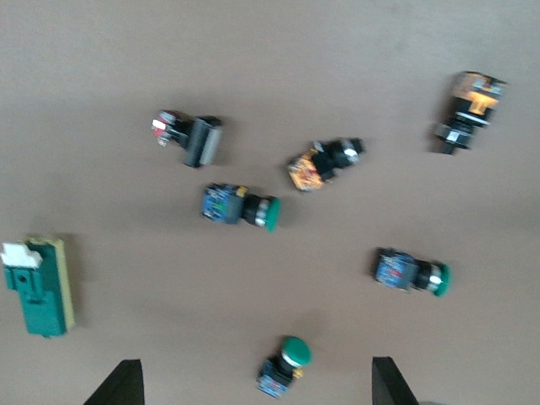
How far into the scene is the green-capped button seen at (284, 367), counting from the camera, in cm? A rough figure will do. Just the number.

48

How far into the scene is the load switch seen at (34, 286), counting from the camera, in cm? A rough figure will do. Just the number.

43

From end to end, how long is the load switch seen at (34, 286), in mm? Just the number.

122

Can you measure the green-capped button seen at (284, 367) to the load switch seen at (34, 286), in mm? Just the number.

301

